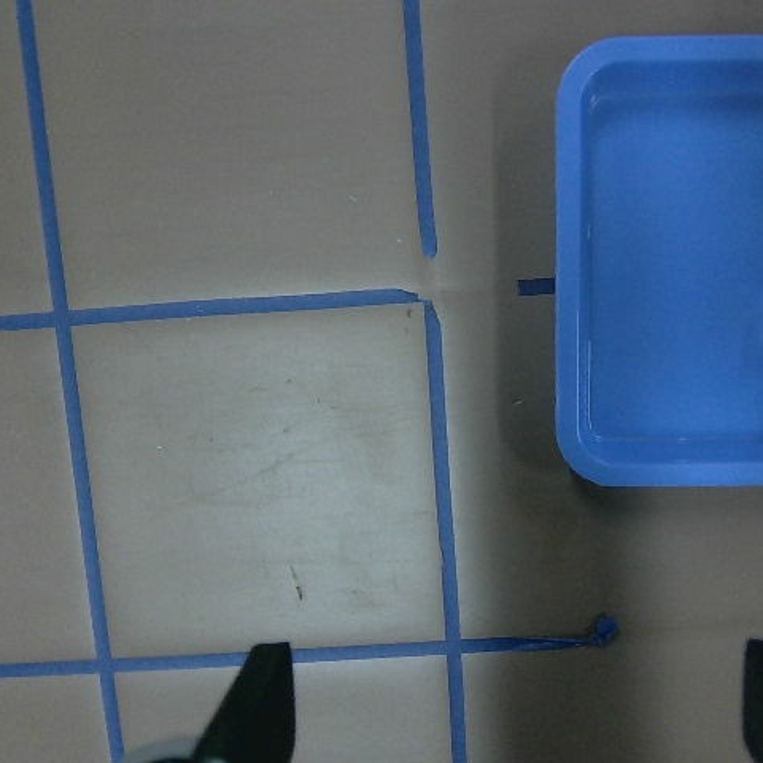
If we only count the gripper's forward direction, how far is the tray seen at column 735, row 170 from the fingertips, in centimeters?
32.1 cm forward.
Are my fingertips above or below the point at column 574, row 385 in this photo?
Below.
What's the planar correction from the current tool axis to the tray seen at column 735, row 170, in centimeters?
15.4 cm right and 15.6 cm up.
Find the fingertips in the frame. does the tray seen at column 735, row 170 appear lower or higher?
Higher.
